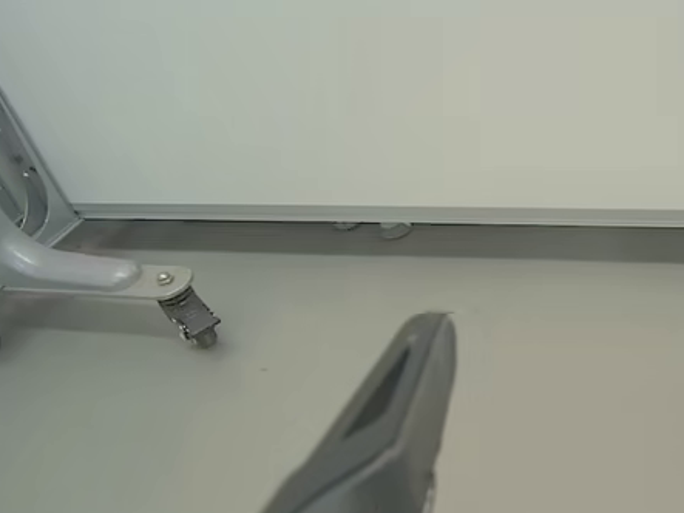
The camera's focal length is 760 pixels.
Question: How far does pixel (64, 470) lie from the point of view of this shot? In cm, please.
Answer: 76.0 cm

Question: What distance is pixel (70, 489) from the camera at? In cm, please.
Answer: 73.8 cm

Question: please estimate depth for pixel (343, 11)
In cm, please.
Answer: 69.2 cm

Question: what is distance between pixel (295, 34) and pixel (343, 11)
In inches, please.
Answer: 2.2 in

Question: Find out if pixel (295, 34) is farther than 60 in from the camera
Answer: No

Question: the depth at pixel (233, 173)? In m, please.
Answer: 0.862 m

